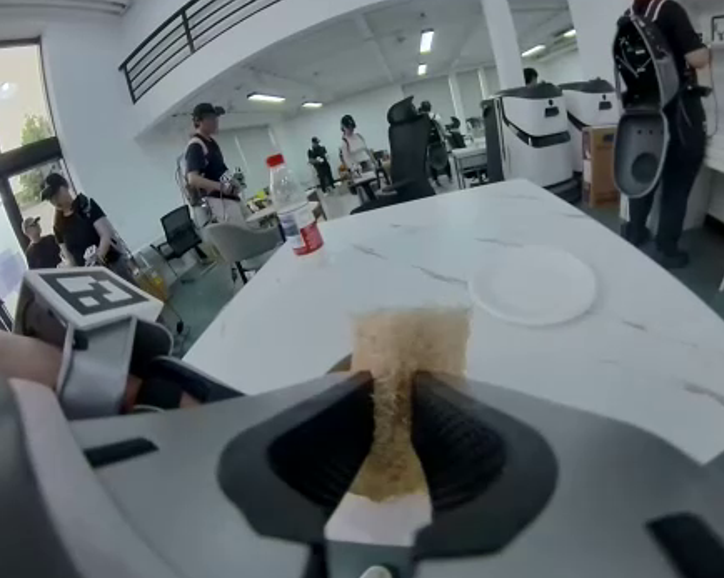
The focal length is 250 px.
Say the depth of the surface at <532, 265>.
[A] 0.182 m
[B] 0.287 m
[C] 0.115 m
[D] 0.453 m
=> [B]
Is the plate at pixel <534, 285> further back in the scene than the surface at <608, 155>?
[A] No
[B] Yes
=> [A]
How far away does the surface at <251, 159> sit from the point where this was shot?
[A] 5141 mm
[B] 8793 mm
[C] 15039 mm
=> [A]
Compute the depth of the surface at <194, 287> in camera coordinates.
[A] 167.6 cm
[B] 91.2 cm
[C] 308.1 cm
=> [C]
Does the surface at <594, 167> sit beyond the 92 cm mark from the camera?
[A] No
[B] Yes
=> [B]
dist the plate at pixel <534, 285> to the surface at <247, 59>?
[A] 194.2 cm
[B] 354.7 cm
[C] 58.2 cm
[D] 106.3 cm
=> [B]
